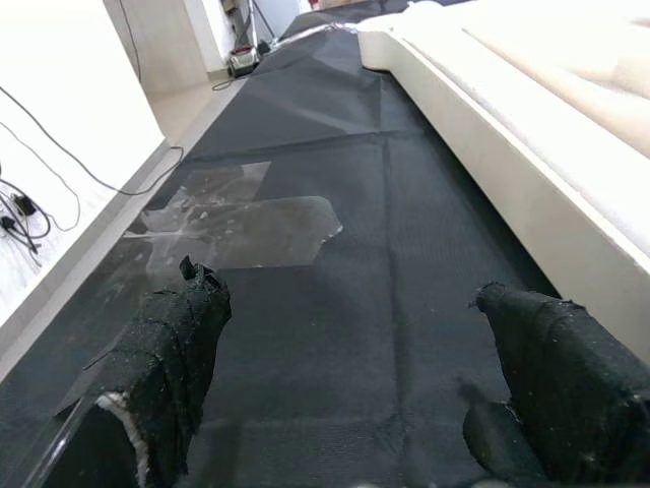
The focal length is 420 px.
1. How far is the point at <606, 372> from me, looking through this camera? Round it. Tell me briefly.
About 6 cm from the camera.
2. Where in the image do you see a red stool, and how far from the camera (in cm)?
I can't see the red stool here.
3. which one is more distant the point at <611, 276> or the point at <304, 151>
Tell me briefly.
Probably the point at <304, 151>.
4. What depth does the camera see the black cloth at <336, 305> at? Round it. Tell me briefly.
Close to 17 cm.
